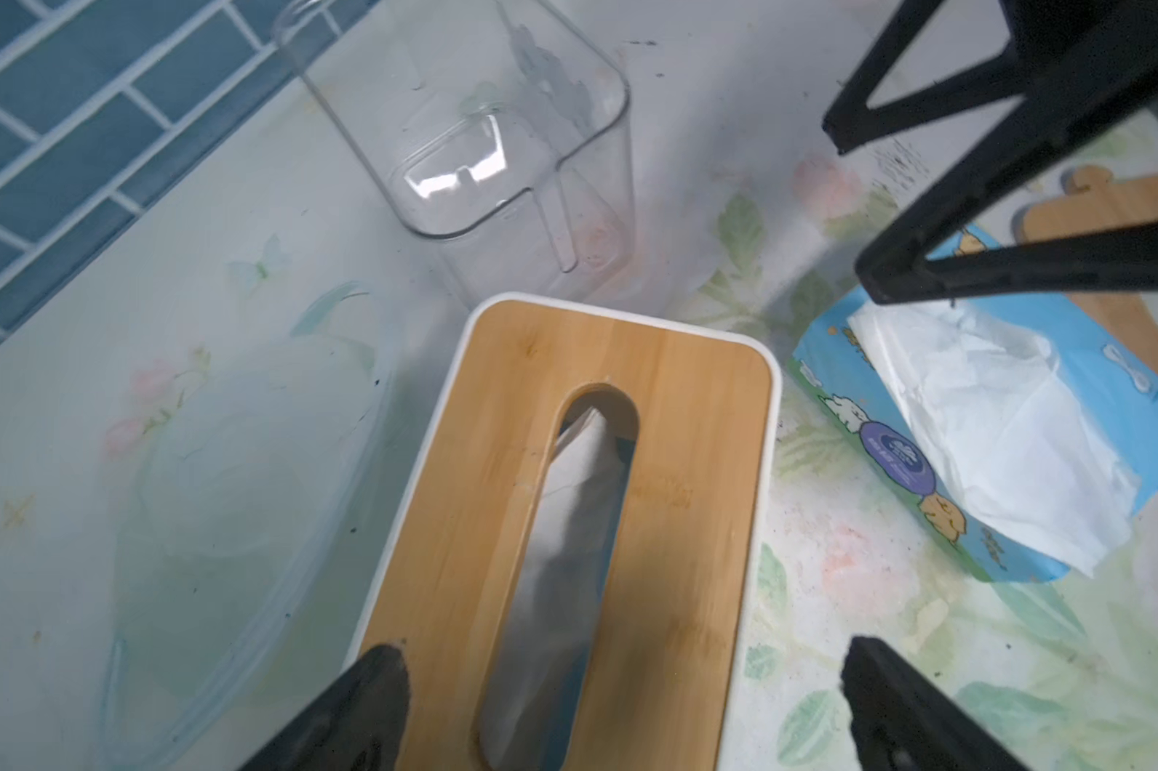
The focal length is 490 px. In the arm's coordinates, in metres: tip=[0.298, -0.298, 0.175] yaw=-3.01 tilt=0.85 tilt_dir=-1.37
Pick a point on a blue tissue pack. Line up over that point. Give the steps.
Blue tissue pack: at (1123, 387)
Spot straight below the gripper: (640, 623)
Offset right in the image ~ 0.194 m
Offset up in the image ~ 0.079 m
Image right, in the arm's axes = (cos(yaw), sin(yaw)) = (cos(-3.01), sin(-3.01)) = (-0.991, -0.131)
Image up, in the arm's axes = (-sin(yaw), cos(yaw)) = (0.131, -0.991)
Move = offset right * image right + offset up * image up = 0.194 * (-0.991, -0.131) + 0.079 * (0.131, -0.991) = (-0.182, -0.104) m
New position = tip + move = (0.298, -0.298) + (-0.182, -0.104) = (0.116, -0.402) m
Length of the move = sqrt((-0.182)**2 + (-0.104)**2) = 0.210 m
Already lined up (within 0.02 m)? 0.210 >= 0.02, so no
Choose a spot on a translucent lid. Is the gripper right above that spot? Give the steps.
Translucent lid: at (244, 472)
Spot straight below the gripper: (640, 623)
Offset right in the image ~ -0.237 m
Offset up in the image ~ 0.066 m
Image right, in the arm's axes = (cos(yaw), sin(yaw)) = (cos(-3.01), sin(-3.01)) = (-0.991, -0.131)
Image up, in the arm's axes = (-sin(yaw), cos(yaw)) = (0.131, -0.991)
Move = offset right * image right + offset up * image up = -0.237 * (-0.991, -0.131) + 0.066 * (0.131, -0.991) = (0.244, -0.034) m
New position = tip + move = (0.298, -0.298) + (0.244, -0.034) = (0.542, -0.332) m
Length of the move = sqrt(0.244**2 + (-0.034)**2) = 0.246 m
Lined up (within 0.02 m)? 0.246 >= 0.02, so no
